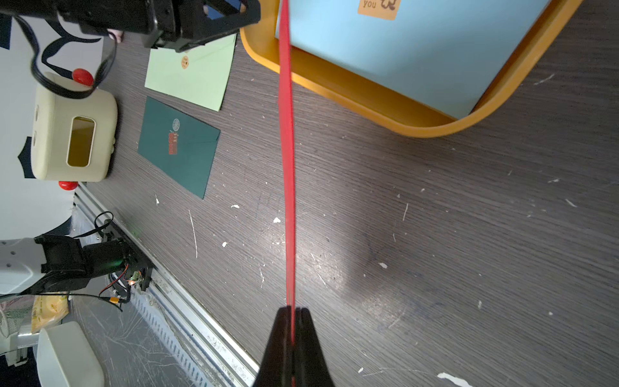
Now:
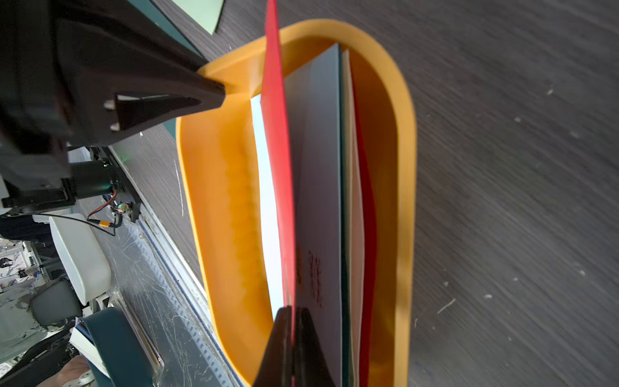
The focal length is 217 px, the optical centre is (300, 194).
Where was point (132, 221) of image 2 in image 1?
[143, 289]
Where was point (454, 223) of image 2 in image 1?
[387, 152]
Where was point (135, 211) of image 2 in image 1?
[146, 278]
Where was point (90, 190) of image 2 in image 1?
[105, 266]
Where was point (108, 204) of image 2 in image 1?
[119, 279]
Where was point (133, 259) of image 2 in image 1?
[137, 342]
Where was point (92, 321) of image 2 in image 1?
out of view
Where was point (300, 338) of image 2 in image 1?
on the gripper
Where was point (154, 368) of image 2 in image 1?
out of view
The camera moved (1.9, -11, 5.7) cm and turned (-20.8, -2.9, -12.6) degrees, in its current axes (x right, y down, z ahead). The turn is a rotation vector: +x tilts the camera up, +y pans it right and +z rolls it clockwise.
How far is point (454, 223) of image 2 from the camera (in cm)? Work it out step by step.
In image 1: (387, 152)
Lens distortion: small
Without the rotation = (387, 152) rotated by (20.8, 2.9, 12.6) degrees = (431, 85)
Shift in y = 85 − 223 = -138 px
Pixels from centre = 85 − 194 = -109 px
Depth = (focal length × move down − pixels from centre × move ahead) ÷ shift = (217 × (-11) − (-109) × 5.7) ÷ (-138) = (-2387 − (-621.3)) ÷ (-138) = -1765.7 ÷ (-138) = 12.8 cm
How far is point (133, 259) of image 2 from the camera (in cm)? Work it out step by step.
In image 1: (137, 342)
Lens distortion: small, but non-square pixels can throw off triangulation
Depth by eye ≈ 51.4 cm
